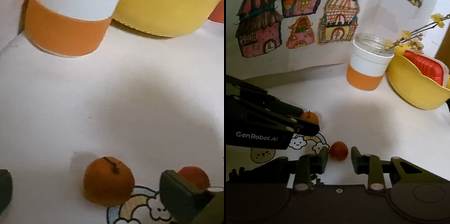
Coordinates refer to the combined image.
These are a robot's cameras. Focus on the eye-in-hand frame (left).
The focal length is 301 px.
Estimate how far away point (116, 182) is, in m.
0.163
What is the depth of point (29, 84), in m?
0.233
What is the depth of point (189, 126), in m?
0.253
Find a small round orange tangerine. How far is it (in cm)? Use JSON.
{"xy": [108, 181], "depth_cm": 16.3}
